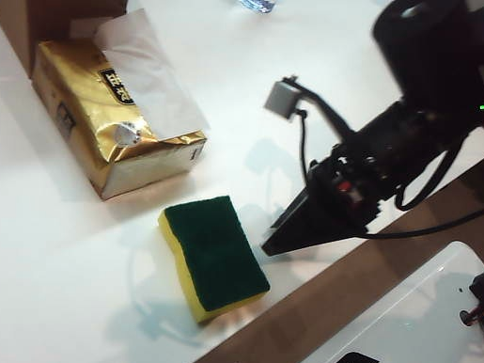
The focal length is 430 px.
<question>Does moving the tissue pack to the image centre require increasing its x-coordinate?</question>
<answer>yes</answer>
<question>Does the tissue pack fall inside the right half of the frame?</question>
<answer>no</answer>
